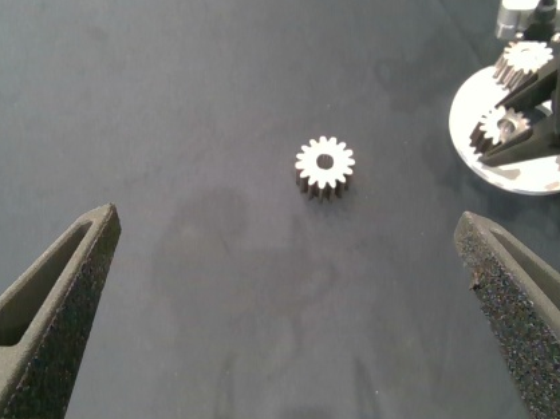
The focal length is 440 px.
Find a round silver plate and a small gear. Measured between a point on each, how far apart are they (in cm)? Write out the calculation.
Round silver plate: at (544, 176), depth: about 38.6 cm
Small gear: at (324, 159), depth: about 39.4 cm
Offset across the image: about 19.7 cm
Depth offset = 39.4 - 38.6 = 0.8 cm
Straight-line distance = sqrt(offset across the image^2 + depth offset^2) = sqrt(19.7^2 + 0.8^2) = 19.7 cm
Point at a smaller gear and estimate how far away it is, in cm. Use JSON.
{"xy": [503, 122], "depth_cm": 38.2}
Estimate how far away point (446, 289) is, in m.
0.363
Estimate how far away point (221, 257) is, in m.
0.385
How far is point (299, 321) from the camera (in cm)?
36.3
